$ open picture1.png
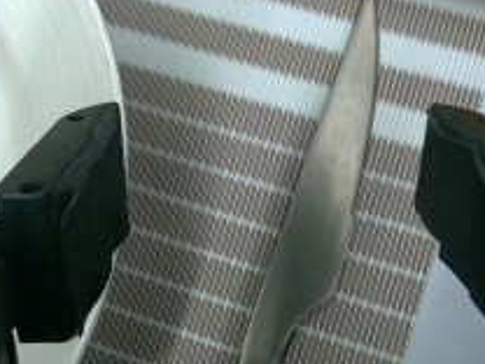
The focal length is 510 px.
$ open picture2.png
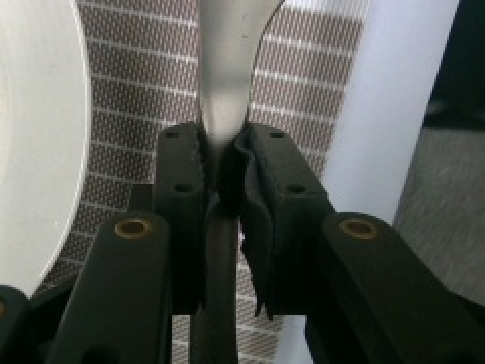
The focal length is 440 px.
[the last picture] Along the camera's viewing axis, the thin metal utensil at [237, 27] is 93 millimeters out.
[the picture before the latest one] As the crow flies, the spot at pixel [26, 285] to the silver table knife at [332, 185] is 103 millimeters.
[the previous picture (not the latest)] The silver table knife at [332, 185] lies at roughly 158 millimeters from the camera.
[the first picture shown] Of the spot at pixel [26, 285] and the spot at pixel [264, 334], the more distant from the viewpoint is the spot at pixel [264, 334].
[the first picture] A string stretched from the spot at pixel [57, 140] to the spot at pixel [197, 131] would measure 78 millimeters.
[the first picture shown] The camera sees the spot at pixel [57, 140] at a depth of 88 millimeters.
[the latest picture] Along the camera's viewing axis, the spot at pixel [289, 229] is 81 millimeters out.
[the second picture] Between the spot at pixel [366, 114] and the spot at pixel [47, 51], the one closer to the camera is the spot at pixel [47, 51].
